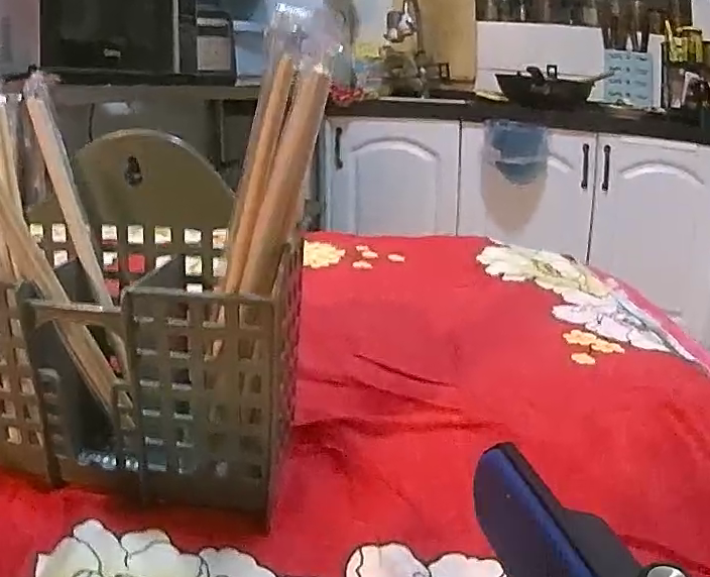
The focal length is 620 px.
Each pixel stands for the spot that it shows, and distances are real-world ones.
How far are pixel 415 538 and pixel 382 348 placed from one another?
18.7cm

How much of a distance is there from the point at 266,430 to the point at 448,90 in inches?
85.95

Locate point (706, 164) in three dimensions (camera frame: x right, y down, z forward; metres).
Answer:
(1.040, -0.340, 1.568)

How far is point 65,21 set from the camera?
856 millimetres

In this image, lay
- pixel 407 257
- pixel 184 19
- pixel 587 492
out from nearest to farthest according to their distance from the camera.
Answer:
pixel 587 492
pixel 407 257
pixel 184 19

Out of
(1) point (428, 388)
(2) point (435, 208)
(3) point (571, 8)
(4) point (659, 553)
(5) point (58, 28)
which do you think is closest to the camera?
(4) point (659, 553)

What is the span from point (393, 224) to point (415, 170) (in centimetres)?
18.4

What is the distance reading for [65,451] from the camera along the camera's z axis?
263 mm

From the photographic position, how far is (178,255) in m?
0.294

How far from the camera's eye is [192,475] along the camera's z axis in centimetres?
25.9

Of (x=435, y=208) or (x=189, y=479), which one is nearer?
(x=189, y=479)

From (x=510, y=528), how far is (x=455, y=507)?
0.588 ft

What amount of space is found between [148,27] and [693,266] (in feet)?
5.199

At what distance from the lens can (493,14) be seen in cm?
219.1

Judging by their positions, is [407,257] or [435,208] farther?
[435,208]

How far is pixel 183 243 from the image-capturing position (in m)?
0.298

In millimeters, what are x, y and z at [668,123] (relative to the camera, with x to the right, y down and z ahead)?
(939, -462, 1608)

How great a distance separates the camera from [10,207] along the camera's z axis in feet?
0.766

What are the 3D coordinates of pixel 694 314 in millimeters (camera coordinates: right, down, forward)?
(1049, 80, 1692)

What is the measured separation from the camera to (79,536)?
227 millimetres

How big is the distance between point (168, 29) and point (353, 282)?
850 millimetres

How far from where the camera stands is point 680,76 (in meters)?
1.912

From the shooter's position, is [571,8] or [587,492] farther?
[571,8]
